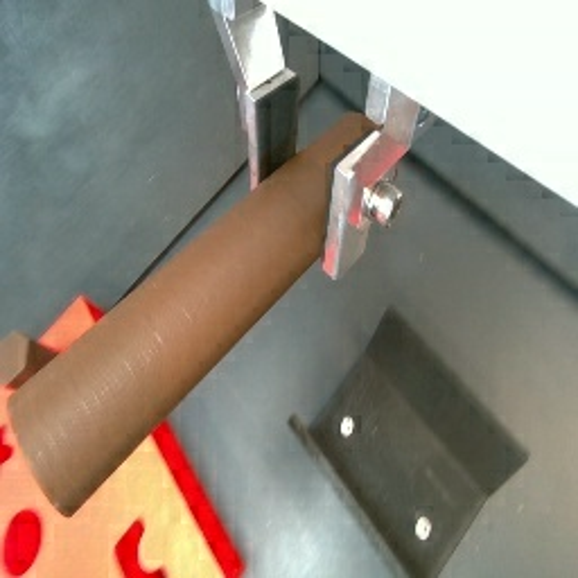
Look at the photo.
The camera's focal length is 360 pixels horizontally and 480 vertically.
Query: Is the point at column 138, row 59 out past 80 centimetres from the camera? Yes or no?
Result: No.
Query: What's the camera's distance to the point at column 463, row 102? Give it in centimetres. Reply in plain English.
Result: The depth is 6.8 centimetres.
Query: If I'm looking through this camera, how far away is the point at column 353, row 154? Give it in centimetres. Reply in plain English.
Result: That's 11.2 centimetres.
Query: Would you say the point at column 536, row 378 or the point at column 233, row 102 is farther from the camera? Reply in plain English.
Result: The point at column 233, row 102 is further away.
